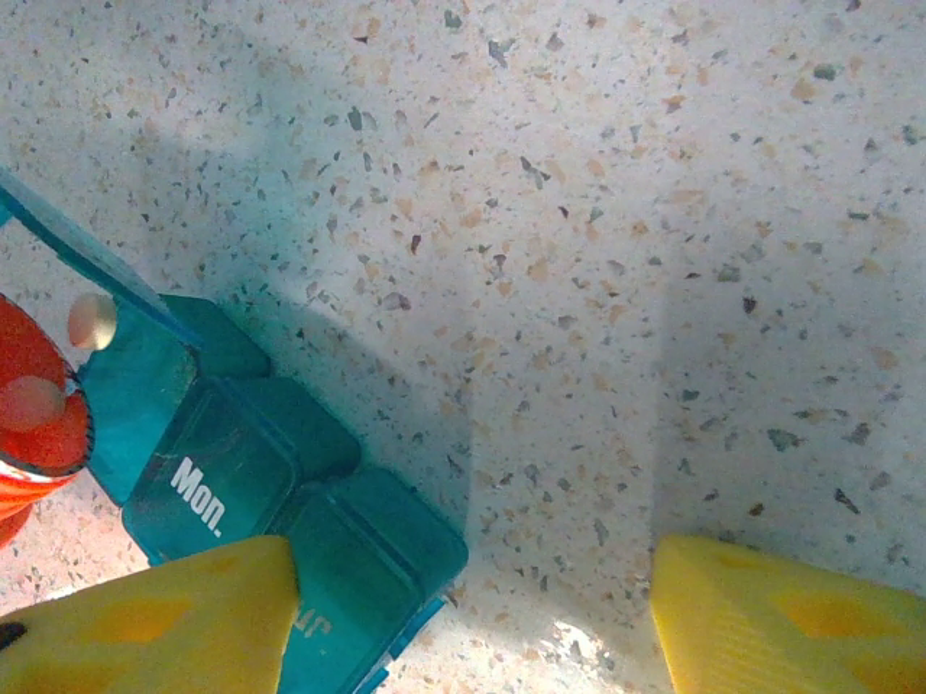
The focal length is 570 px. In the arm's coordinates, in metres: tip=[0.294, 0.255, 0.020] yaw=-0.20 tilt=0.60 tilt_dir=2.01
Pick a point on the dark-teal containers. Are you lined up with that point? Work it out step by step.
Dark-teal containers: at (239, 485)
Where the gripper would land if lowered straight down: (498, 541)
Offset right in the image: about -0.040 m
Offset up in the image: about 0.011 m
Image right, in the arm's axes = (cos(yaw), sin(yaw)) = (cos(-0.20), sin(-0.20)) = (0.980, -0.199)
Image up, in the arm's axes = (-sin(yaw), cos(yaw)) = (0.199, 0.980)
Move = offset right * image right + offset up * image up = -0.040 * (0.980, -0.199) + 0.011 * (0.199, 0.980) = (-0.037, 0.019) m
New position = tip + move = (0.294, 0.255) + (-0.037, 0.019) = (0.257, 0.274) m
Distance to move = sqrt((-0.037)^2 + 0.019^2) = 0.042 m
Lined up (within 0.02 m)? 0.042 >= 0.02, so no
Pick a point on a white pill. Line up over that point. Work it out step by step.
White pill: at (93, 321)
Where the gripper would land if lowered straight down: (498, 541)
Offset right in the image: about -0.075 m
Offset up in the image: about 0.041 m
Image right, in the arm's axes = (cos(yaw), sin(yaw)) = (cos(-0.20), sin(-0.20)) = (0.980, -0.199)
Image up, in the arm's axes = (-sin(yaw), cos(yaw)) = (0.199, 0.980)
Move = offset right * image right + offset up * image up = -0.075 * (0.980, -0.199) + 0.041 * (0.199, 0.980) = (-0.065, 0.055) m
New position = tip + move = (0.294, 0.255) + (-0.065, 0.055) = (0.229, 0.310) m
Distance to move = sqrt((-0.065)^2 + 0.055^2) = 0.085 m
Already lined up (within 0.02 m)? 0.085 >= 0.02, so no
